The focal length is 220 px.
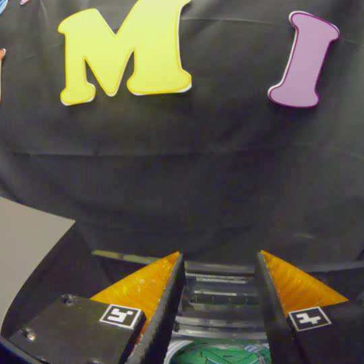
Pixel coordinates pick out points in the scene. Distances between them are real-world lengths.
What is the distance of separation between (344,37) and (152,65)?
47.8cm

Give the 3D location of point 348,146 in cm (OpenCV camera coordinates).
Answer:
(44.8, -10.9, 45.6)

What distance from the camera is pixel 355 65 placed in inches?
12.86

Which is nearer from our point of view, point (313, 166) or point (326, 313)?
point (326, 313)

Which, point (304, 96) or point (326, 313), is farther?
point (304, 96)

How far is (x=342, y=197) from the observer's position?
0.515 m

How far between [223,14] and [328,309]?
546 millimetres

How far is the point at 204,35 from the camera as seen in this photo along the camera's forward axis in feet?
1.191

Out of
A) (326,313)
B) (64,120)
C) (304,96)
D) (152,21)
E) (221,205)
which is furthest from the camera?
(221,205)

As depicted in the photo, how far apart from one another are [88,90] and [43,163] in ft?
1.206

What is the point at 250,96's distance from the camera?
0.446m

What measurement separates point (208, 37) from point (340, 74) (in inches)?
13.66

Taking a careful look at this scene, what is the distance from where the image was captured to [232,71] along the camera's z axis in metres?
0.409

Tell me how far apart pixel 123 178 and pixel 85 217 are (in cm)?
31.0

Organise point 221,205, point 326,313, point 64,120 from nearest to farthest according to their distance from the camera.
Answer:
point 326,313 < point 64,120 < point 221,205

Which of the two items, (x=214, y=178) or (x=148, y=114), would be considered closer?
(x=148, y=114)

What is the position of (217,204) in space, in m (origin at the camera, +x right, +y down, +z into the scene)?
(0.110, 0.081, 0.665)

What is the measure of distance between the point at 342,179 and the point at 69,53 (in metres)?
0.861

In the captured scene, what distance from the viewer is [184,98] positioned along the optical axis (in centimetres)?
45.6

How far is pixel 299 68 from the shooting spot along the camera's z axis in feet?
1.248

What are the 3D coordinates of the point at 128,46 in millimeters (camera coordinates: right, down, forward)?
(-140, -341, 385)

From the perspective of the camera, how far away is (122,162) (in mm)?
593

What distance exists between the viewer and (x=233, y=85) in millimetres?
431
